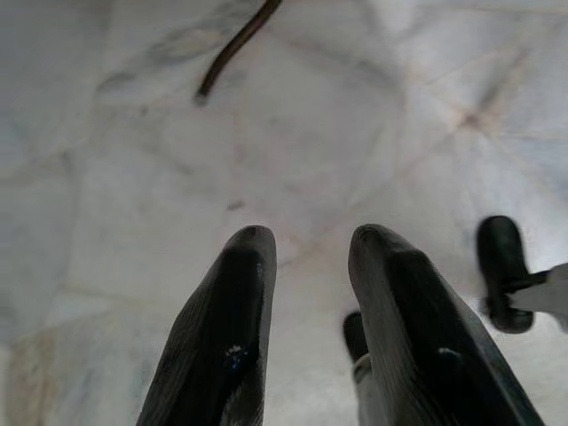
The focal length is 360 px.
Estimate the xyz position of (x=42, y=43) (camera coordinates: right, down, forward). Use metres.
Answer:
(-0.589, -0.419, 0.868)

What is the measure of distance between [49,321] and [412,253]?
94.1cm

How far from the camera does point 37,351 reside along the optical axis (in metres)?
0.791

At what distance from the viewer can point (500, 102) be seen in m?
0.653

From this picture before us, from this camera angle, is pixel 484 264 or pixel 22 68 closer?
pixel 484 264

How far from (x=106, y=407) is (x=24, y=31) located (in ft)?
2.918

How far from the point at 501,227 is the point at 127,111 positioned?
80.7cm

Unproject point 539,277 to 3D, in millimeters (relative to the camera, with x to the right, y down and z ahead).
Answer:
(363, 88, 517)

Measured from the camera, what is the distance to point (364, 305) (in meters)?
0.092

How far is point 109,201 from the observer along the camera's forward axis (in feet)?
2.669

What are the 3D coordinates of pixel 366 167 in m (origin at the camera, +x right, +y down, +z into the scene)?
(0.149, -0.091, 0.678)

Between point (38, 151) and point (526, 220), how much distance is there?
104.3cm

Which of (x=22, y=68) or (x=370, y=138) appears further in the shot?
(x=22, y=68)

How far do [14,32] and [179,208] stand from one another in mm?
626

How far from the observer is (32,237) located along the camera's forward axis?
2.762ft

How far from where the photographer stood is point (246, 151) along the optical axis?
0.736 metres

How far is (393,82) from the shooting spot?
0.691 metres

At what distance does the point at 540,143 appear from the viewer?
0.634m

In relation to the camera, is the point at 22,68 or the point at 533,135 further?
the point at 22,68

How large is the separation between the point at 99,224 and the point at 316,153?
0.511 metres

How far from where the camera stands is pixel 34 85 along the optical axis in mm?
866
